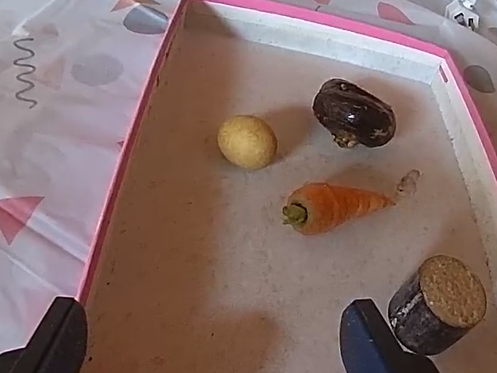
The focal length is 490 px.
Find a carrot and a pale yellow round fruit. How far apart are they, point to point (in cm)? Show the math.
Carrot: at (315, 209), depth ~ 19.9 cm
Pale yellow round fruit: at (248, 141), depth ~ 22.0 cm
Difference in the image plane ~ 4.0 cm
Depth difference = 22.0 - 19.9 = 2.1 cm
Distance = sqrt(difference in the image plane**2 + depth difference**2) = sqrt(4.0**2 + 2.1**2) = 4.5 cm
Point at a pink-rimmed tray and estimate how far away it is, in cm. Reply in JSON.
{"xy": [204, 295], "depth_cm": 18.5}
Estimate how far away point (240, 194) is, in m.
0.221
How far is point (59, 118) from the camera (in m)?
0.242
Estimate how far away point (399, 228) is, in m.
0.225
